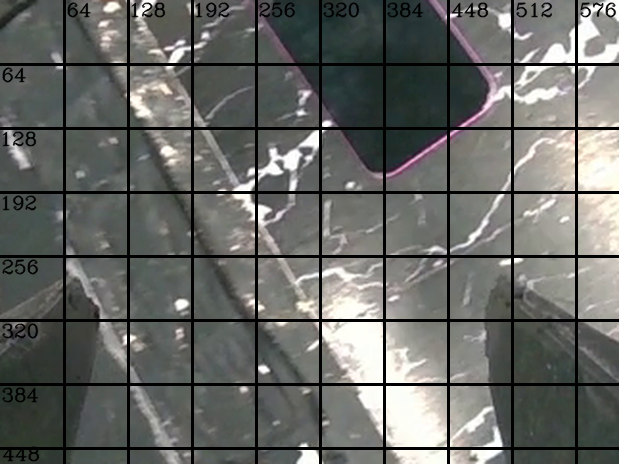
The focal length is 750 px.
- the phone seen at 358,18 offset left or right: right: 3.1 cm
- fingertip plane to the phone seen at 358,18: 21.8 cm
